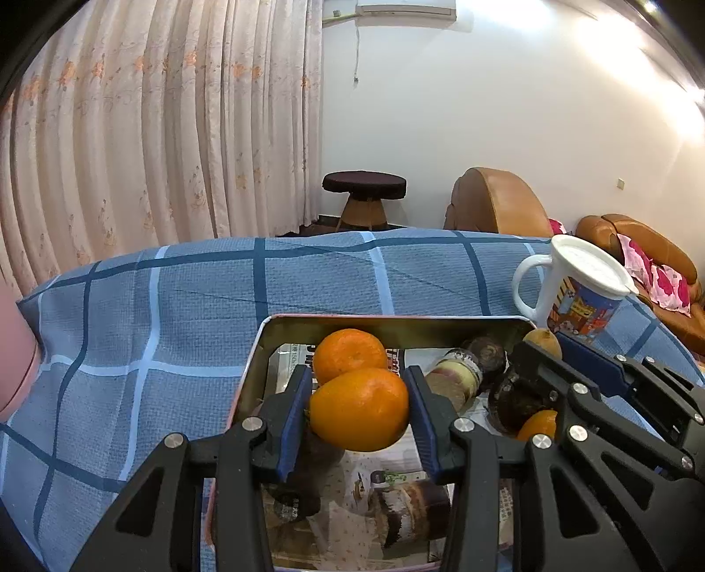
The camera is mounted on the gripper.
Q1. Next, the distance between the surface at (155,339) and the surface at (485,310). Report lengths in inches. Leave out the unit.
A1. 12.3

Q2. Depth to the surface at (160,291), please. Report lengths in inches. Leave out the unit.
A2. 7.8

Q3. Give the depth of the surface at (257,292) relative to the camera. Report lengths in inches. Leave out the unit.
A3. 8.6

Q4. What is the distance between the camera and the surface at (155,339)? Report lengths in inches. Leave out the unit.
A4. 7.4

